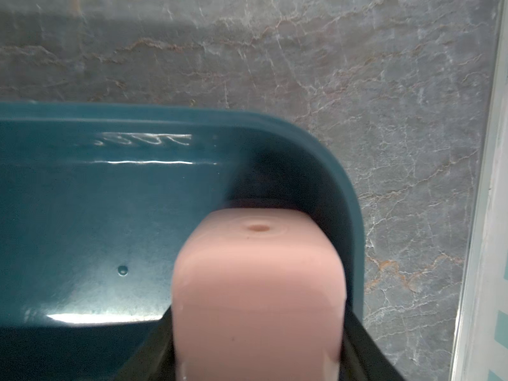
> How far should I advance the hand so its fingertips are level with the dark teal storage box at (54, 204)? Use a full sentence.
Moving straight along its axis, the tool tip reaches the level of the dark teal storage box at (54, 204) after 47 mm.
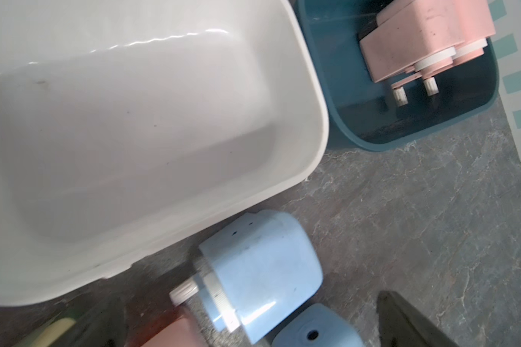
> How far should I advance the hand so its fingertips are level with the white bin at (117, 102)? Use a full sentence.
Moving straight along its axis, the tool tip reaches the level of the white bin at (117, 102) after 145 mm.
